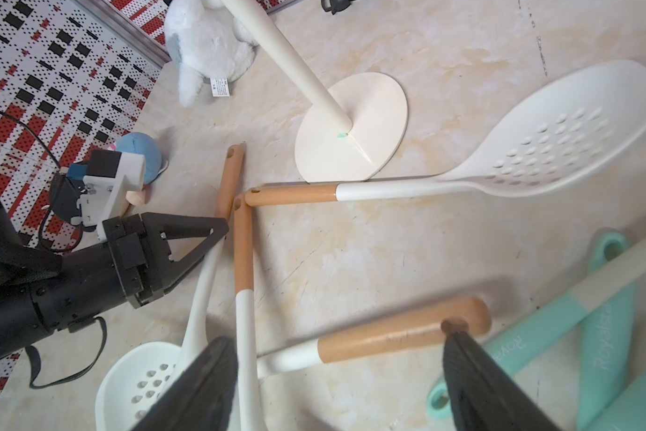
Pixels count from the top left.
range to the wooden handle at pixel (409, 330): 21.7 cm
